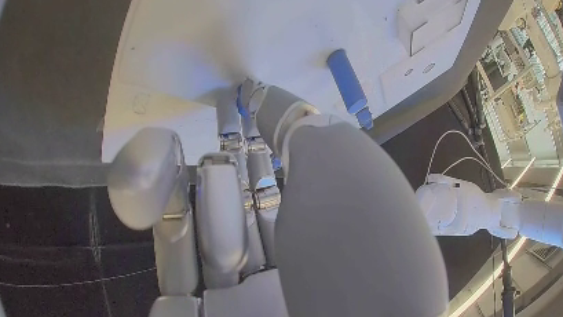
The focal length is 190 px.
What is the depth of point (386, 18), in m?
0.132
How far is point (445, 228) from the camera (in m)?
0.324
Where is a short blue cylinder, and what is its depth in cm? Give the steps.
Position in the image: (339, 64)
Endpoints: (334, 53), (359, 110)
Apparent size = √((359 − 334)² + (110 − 53)²) = 62 px
Actual size ≈ 4.3 cm
Distance = focal length × actual size / apparent size = 190 × 4.3 / 62 = 13.2 cm
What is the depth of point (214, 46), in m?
0.098
